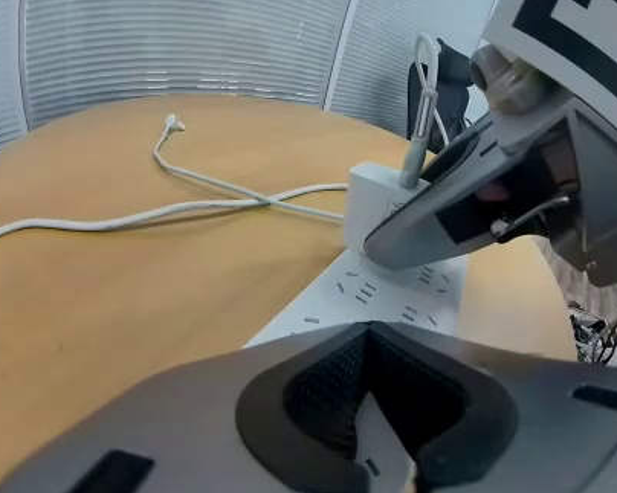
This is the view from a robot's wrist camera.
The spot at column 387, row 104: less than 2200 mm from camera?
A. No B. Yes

B

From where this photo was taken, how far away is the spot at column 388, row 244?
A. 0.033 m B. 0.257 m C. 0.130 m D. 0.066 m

C

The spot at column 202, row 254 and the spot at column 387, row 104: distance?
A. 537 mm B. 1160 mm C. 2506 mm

B

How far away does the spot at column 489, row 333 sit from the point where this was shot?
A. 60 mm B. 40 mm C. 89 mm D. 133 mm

D

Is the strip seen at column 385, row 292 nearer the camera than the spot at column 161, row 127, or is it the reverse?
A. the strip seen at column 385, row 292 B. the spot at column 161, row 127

A

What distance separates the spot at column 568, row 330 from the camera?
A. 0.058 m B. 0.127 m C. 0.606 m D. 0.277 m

B

